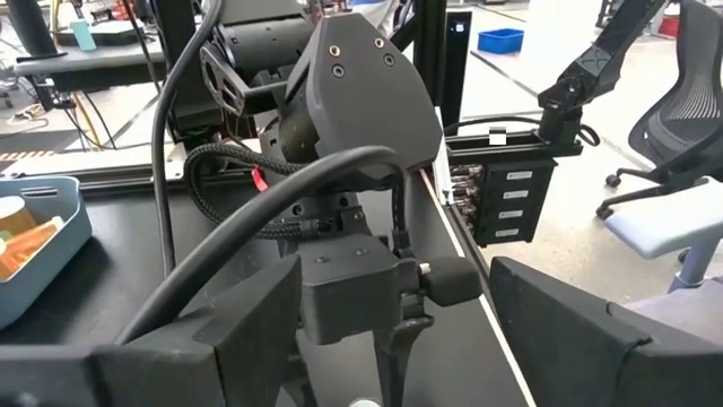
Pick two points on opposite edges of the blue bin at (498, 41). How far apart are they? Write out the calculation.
Physical span ≈ 45.6 cm
Opposite edges: (478, 41), (522, 41)
Span in pixels = 522 - 478 = 44 px
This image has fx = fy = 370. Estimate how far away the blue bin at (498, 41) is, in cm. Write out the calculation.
Depth = focal length × physical span / span in pixels = 370 × 45.6 / 44 = 383.5 cm
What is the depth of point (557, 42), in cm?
355.2
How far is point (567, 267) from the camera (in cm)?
154.0
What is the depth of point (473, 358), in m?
0.326
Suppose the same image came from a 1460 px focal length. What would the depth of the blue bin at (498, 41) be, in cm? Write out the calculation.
Depth = focal length × physical span / span in pixels = 1460 × 45.6 / 44 = 1513.1 cm
